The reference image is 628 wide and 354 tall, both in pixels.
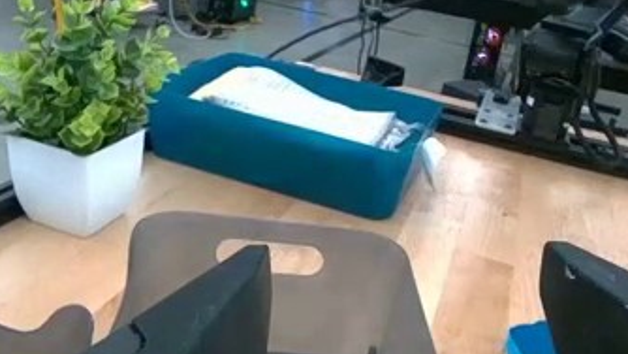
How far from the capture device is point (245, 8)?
468.2 cm

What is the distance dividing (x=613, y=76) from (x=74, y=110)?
97.5cm

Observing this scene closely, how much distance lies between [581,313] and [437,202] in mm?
490

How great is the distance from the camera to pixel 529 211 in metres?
0.582

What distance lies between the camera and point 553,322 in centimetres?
9.9

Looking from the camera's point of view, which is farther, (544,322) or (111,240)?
(111,240)

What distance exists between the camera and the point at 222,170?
0.559m

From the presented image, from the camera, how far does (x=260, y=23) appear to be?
459.6 cm

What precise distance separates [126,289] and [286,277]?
0.081 meters

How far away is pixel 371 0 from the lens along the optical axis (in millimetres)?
1214

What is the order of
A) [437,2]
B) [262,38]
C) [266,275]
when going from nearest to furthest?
[266,275], [437,2], [262,38]

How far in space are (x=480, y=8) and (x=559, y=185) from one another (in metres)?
0.558

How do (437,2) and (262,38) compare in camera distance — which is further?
(262,38)

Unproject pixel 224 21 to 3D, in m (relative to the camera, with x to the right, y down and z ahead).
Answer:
(-0.678, -1.192, 4.675)

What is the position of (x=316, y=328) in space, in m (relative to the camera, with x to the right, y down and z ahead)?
(0.002, 0.084, 0.345)

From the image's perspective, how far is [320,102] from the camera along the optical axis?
0.590 meters

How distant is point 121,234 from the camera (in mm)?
455
